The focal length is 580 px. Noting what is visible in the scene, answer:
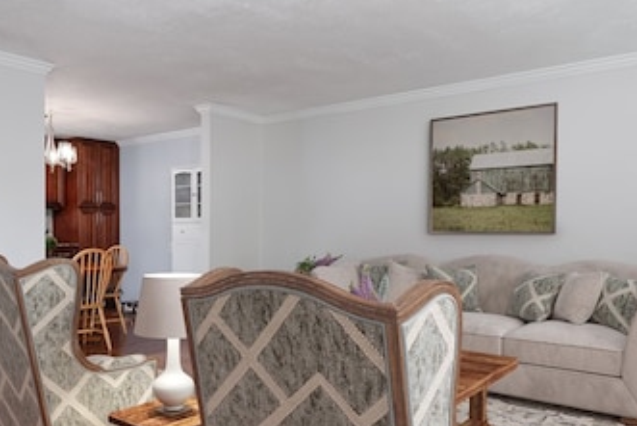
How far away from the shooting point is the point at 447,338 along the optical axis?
3.81ft

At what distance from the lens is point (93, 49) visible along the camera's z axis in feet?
13.1

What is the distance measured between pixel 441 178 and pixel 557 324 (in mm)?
1739

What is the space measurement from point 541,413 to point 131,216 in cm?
621

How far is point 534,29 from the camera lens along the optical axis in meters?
3.94

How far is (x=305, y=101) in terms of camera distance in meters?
5.87

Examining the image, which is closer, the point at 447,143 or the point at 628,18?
the point at 628,18

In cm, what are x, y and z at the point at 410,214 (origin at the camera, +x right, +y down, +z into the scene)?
(84, 3, 559)

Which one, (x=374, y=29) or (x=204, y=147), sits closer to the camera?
(x=374, y=29)

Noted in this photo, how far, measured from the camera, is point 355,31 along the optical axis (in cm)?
386

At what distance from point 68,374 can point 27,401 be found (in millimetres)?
190

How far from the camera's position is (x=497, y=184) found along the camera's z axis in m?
5.08

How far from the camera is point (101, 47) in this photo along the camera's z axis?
3.96 metres

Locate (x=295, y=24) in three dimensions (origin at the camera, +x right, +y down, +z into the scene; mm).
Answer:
(-163, -1172, 3684)

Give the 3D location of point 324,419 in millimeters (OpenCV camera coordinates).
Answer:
(8, 420, 1163)

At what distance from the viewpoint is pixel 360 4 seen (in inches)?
134

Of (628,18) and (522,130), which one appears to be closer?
(628,18)

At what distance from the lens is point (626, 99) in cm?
461

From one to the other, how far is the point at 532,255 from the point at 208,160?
313 centimetres

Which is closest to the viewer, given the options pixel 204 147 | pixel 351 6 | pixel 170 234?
pixel 351 6

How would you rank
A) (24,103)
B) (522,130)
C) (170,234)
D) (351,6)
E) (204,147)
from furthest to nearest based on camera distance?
(170,234) > (204,147) > (522,130) > (24,103) > (351,6)

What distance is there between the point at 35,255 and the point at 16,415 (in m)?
2.22

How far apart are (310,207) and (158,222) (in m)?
2.68
